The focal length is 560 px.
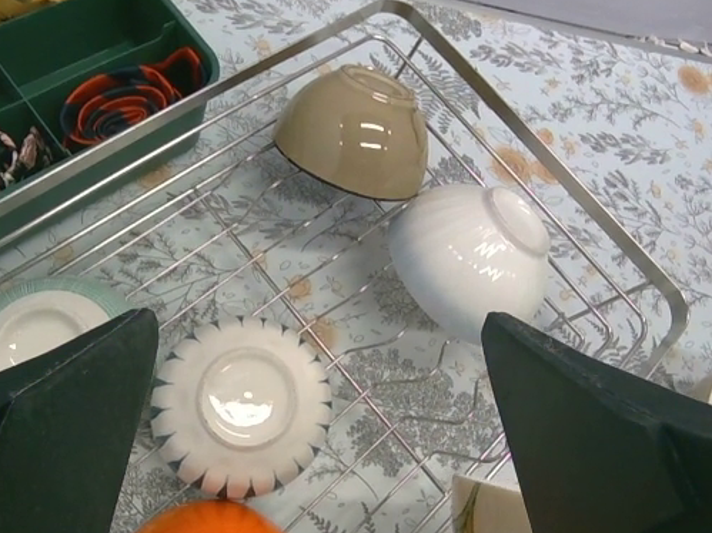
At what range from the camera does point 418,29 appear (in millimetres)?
407

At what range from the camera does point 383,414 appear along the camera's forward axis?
0.410 meters

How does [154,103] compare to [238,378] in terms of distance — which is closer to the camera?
[238,378]

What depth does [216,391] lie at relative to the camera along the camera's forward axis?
1.001 feet

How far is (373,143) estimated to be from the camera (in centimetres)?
35.2

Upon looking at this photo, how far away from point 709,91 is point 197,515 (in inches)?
26.91

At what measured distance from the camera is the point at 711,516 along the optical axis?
0.066 metres

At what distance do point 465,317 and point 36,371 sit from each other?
280 millimetres

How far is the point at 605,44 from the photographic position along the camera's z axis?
624 mm

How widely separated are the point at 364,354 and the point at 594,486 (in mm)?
331

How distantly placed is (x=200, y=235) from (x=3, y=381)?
1.086 feet

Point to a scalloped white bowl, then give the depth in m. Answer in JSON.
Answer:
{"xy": [243, 402], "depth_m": 0.307}

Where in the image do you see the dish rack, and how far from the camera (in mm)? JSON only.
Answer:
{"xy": [511, 118], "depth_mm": 398}

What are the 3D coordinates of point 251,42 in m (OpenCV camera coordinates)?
(-0.093, -0.200, 0.489)

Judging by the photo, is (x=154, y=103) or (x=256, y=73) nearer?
(x=256, y=73)

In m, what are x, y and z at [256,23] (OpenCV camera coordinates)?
(-0.091, -0.220, 0.498)

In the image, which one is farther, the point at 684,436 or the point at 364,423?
the point at 364,423

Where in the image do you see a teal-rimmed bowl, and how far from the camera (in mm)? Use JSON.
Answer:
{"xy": [29, 331], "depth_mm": 291}

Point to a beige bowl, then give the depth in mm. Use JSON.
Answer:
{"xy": [354, 131], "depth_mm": 349}

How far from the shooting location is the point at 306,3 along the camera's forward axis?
1.713ft

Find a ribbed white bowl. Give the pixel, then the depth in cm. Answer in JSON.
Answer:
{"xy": [471, 260], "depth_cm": 34.2}

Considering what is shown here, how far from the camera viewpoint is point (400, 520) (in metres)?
0.388
